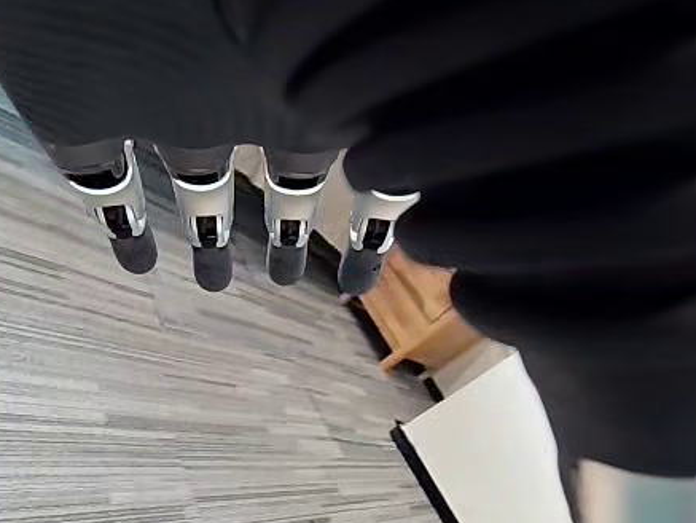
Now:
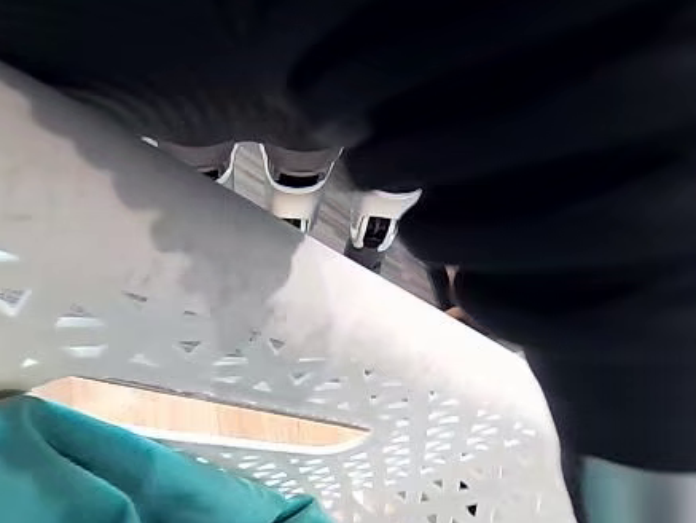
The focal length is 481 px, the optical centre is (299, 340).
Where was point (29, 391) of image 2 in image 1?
out of view
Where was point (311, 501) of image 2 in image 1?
out of view
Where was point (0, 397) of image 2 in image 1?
out of view
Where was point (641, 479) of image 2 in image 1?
on the gripper
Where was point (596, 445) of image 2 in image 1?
on the gripper
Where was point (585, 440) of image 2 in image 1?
on the gripper
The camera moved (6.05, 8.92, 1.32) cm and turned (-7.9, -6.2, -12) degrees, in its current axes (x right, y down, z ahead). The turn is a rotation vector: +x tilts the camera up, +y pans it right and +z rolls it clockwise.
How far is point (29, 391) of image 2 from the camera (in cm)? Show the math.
Same point in image 1: out of view, so can't triangulate
Depth by eye: about 10.8 cm
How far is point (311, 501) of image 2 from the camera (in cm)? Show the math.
Same point in image 1: out of view, so can't triangulate
Depth by eye: about 18.6 cm
